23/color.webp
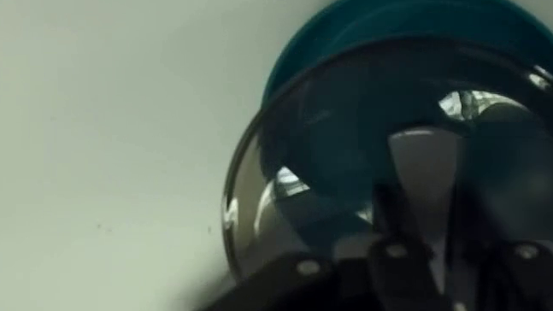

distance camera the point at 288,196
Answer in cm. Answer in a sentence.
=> From the lens, the point at 288,196 is about 17.7 cm away.
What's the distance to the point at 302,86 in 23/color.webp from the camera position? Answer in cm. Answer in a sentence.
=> From the lens, the point at 302,86 in 23/color.webp is about 17.1 cm away.
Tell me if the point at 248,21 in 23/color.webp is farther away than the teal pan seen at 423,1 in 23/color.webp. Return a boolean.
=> true
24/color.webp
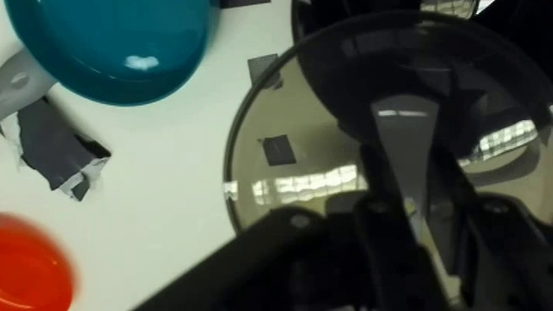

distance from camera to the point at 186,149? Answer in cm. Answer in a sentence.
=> Measured from the camera, the point at 186,149 is 35.1 cm away.
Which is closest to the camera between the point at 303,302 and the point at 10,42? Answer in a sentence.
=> In the depth comparison of the point at 303,302 and the point at 10,42, the closer one is the point at 303,302.
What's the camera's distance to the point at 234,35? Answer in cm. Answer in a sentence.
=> The scene depth at the point at 234,35 is 30.3 cm.
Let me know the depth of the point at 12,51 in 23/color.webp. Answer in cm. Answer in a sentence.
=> The camera is separated from the point at 12,51 in 23/color.webp by 29.0 cm.
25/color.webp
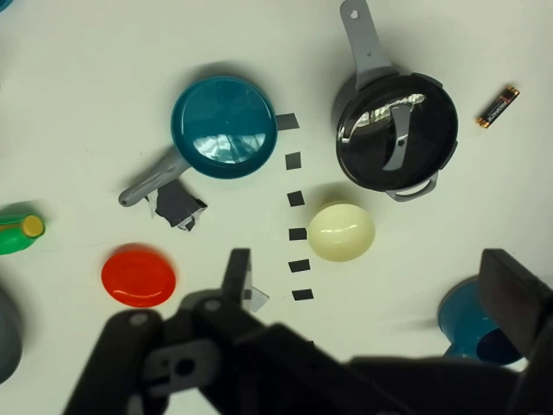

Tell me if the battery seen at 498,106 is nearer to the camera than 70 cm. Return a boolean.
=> true
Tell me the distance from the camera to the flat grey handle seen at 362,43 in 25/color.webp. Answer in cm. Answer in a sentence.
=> Looking through the camera, the flat grey handle seen at 362,43 in 25/color.webp is about 37.1 cm away.
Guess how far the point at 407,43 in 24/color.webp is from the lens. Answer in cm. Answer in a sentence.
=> The distance between the lens and the point at 407,43 in 24/color.webp is 16.2 cm.
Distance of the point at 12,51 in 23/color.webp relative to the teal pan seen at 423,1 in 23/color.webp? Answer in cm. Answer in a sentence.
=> The straight-line distance between the teal pan seen at 423,1 in 23/color.webp and the point at 12,51 in 23/color.webp is 18.8 cm.
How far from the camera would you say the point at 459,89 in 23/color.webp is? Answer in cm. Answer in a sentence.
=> The distance between the lens and the point at 459,89 in 23/color.webp is 16.1 cm.
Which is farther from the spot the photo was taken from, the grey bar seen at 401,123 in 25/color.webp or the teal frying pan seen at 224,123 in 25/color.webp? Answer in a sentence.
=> Of the grey bar seen at 401,123 in 25/color.webp and the teal frying pan seen at 224,123 in 25/color.webp, the one with the larger depth is the teal frying pan.
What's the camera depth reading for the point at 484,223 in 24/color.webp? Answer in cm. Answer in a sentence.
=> The camera sees the point at 484,223 in 24/color.webp at a depth of 11.9 cm.
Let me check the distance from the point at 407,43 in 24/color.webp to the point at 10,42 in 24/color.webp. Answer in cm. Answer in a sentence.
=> The point at 10,42 in 24/color.webp lies at a distance from the point at 407,43 in 24/color.webp of about 26.6 cm.
